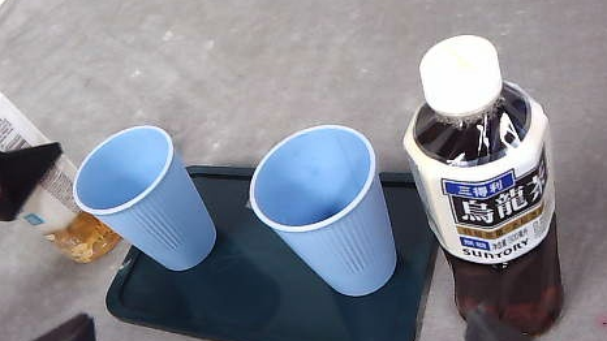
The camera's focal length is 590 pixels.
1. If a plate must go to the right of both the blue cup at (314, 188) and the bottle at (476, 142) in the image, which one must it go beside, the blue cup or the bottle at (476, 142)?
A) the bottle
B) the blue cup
A) the bottle
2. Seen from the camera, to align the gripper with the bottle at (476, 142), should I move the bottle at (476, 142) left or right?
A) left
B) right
A) left
